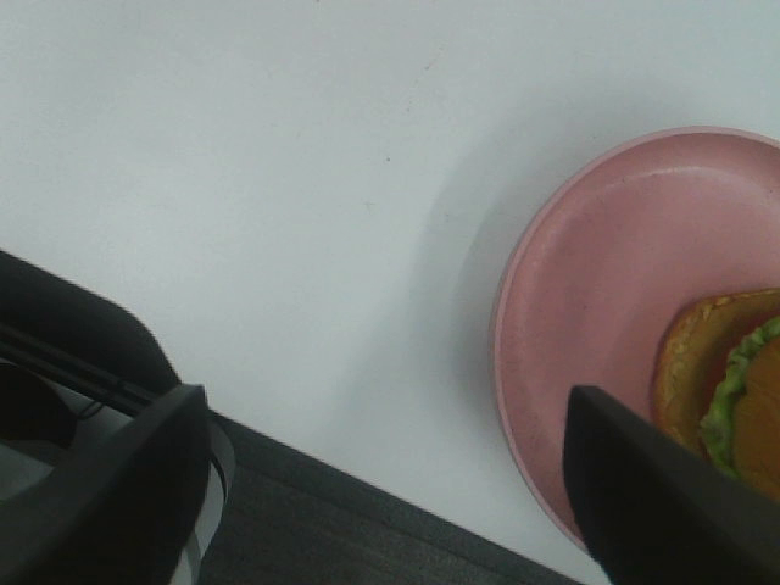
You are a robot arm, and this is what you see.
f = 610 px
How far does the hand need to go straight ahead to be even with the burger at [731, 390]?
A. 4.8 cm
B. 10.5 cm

B

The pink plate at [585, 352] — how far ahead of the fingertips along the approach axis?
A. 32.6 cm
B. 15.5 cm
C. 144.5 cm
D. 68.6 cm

B

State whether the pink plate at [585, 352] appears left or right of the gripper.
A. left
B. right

B

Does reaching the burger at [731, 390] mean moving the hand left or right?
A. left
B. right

B

